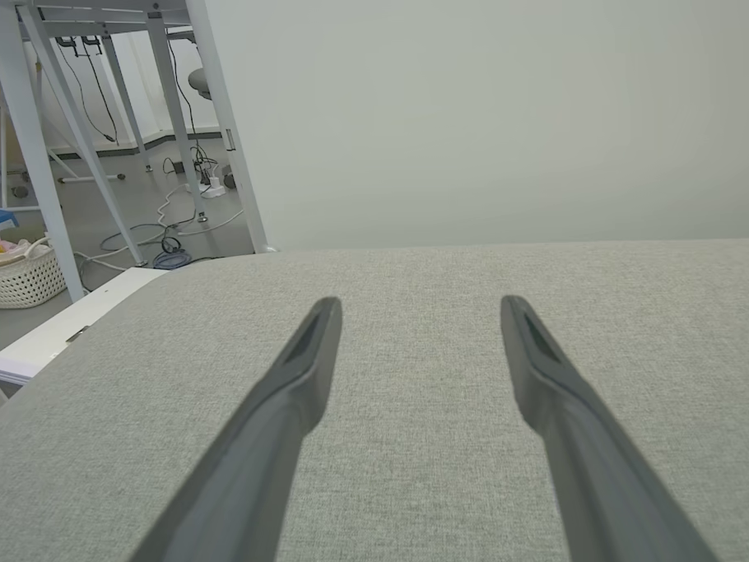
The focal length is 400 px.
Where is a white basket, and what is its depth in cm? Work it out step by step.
Position in the image: (14, 285)
Endpoints: (1, 263), (22, 308)
Size in pixels = √((22 − 1)² + (308 − 263)²) = 50 px
True size ≈ 13.1 cm
Distance from the camera = focal length × true size ÷ size in pixels = 400 × 13.1 ÷ 50 = 104.8 cm
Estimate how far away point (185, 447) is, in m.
0.242
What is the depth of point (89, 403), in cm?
28.5
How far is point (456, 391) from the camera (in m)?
0.259
